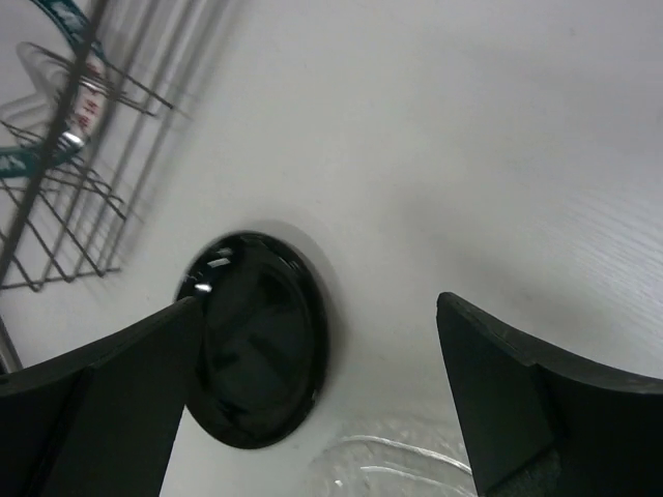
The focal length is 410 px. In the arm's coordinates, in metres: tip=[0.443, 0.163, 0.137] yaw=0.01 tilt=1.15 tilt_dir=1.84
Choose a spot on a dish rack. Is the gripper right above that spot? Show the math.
Dish rack: at (107, 113)
Spot straight below the gripper: (417, 315)
Offset right in the image ≈ -0.326 m
Offset up in the image ≈ 0.224 m
Image right, in the arm's axes = (cos(yaw), sin(yaw)) = (cos(0.01), sin(0.01)) = (1.000, 0.010)
Image up, in the arm's axes = (-sin(yaw), cos(yaw)) = (-0.010, 1.000)
Move = offset right × image right + offset up × image up = -0.326 × (1.000, 0.010) + 0.224 × (-0.010, 1.000) = (-0.328, 0.221) m
Target = tip + move = (0.443, 0.163) + (-0.328, 0.221) = (0.115, 0.384) m
Length of the move = √((-0.328)² + 0.221²) = 0.396 m
Lined up (within 0.02 m)? 0.396 ≥ 0.02, so no
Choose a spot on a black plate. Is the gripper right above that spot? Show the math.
Black plate: at (261, 368)
Spot straight below the gripper: (417, 315)
Offset right in the image ≈ -0.112 m
Offset up in the image ≈ -0.032 m
Image right, in the arm's axes = (cos(yaw), sin(yaw)) = (cos(0.01), sin(0.01)) = (1.000, 0.010)
Image up, in the arm's axes = (-sin(yaw), cos(yaw)) = (-0.010, 1.000)
Move = offset right × image right + offset up × image up = -0.112 × (1.000, 0.010) + (-0.032) × (-0.010, 1.000) = (-0.112, -0.033) m
Target = tip + move = (0.443, 0.163) + (-0.112, -0.033) = (0.331, 0.130) m
Length of the move = √((-0.112)² + (-0.033)²) = 0.117 m
Lined up (within 0.02 m)? 0.117 ≥ 0.02, so no
